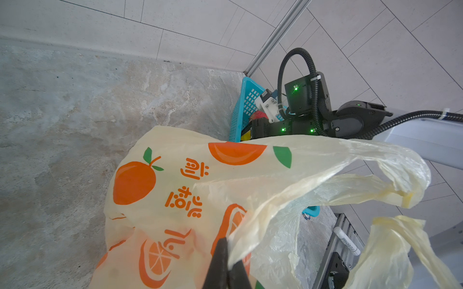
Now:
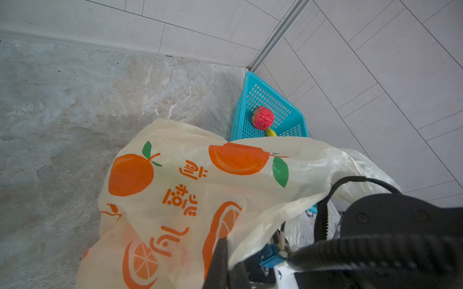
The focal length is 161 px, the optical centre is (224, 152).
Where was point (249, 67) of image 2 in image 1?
[245, 72]
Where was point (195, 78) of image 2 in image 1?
[193, 83]
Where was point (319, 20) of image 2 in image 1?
[313, 27]
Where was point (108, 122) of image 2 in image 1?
[106, 128]
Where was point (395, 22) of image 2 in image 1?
[385, 31]
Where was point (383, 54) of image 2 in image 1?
[375, 60]
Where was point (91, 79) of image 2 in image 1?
[90, 85]
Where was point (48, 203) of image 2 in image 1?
[46, 211]
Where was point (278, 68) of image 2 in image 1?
[274, 73]
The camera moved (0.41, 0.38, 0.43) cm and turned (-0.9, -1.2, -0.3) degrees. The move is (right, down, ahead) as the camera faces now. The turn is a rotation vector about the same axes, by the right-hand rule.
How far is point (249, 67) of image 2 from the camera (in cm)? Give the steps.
In image 1: (245, 72)
Lens distortion: small, but non-square pixels can throw off triangulation
Depth by eye: about 76.1 cm
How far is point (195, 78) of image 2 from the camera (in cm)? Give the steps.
In image 1: (193, 83)
Lens distortion: small, but non-square pixels can throw off triangulation
Depth by eye: about 50.7 cm
